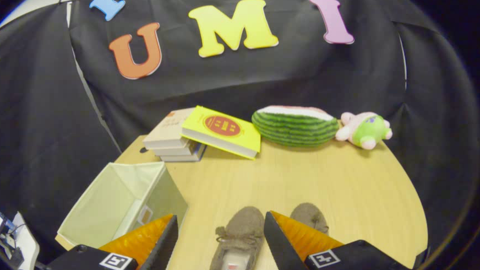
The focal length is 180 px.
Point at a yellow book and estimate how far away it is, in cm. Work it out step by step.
Position in the image: (222, 129)
Edges: (185, 119), (260, 144)
Span in the image = √((260 - 185)² + (144 - 119)²) = 79 px
True span ≈ 27.2 cm
Distance = focal length · true span / span in the image = 180 · 27.2 / 79 = 62.0 cm
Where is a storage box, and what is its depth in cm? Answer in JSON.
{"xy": [123, 202], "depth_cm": 45.1}
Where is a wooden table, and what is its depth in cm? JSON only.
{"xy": [355, 191], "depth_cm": 35.8}
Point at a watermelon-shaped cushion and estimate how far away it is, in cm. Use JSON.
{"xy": [295, 125], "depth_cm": 52.1}
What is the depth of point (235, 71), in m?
0.744
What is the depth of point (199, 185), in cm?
52.9
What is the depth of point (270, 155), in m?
0.593
